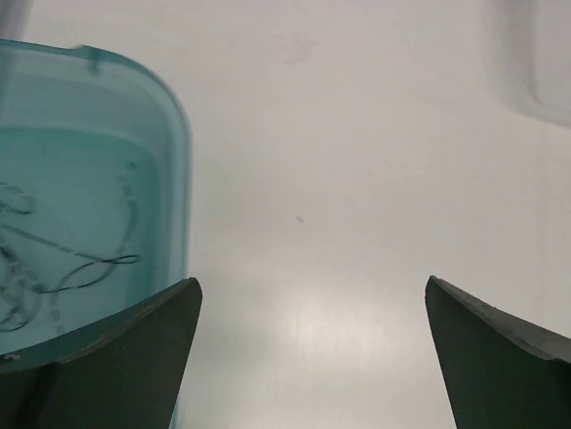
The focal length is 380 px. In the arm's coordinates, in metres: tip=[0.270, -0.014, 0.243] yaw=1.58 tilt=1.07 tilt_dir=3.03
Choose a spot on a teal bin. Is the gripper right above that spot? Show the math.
Teal bin: at (93, 135)
Where the gripper would land: (250, 306)
Offset right in the image ≈ -0.153 m
Offset up in the image ≈ 0.164 m
Image right, in the arm's axes = (cos(yaw), sin(yaw)) = (cos(1.58), sin(1.58)) = (-0.009, 1.000)
Image up, in the arm's axes = (-sin(yaw), cos(yaw)) = (-1.000, -0.009)
Move = offset right × image right + offset up × image up = -0.153 × (-0.009, 1.000) + 0.164 × (-1.000, -0.009) = (-0.163, -0.154) m
Goal = tip + move = (0.270, -0.014) + (-0.163, -0.154) = (0.107, -0.168) m
Distance to move = √((-0.163)² + (-0.154)²) = 0.224 m
Lined up (within 0.02 m)? 0.224 ≥ 0.02, so no
